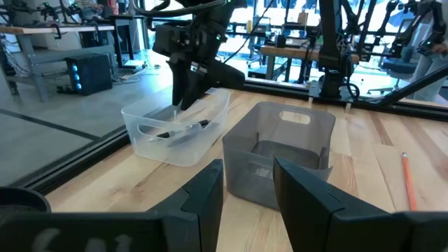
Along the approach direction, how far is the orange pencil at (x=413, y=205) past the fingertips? 6.5 in
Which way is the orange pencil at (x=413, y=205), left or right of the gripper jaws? right
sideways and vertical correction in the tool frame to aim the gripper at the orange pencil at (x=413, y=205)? 10.0 in to the right; 6.1 in down
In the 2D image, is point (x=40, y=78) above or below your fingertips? above
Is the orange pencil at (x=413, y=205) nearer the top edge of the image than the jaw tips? no
